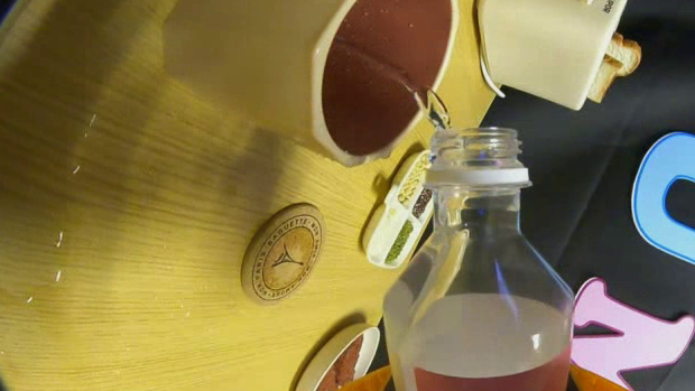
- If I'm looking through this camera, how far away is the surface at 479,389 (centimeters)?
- 8.1 cm
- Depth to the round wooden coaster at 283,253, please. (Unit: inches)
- 10.5 in
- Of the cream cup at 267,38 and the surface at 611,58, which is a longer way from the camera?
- the surface at 611,58
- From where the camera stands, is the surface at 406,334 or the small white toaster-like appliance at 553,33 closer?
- the surface at 406,334
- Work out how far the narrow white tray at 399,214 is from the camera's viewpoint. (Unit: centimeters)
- 40.3 cm
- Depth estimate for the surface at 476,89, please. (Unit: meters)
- 0.551 m
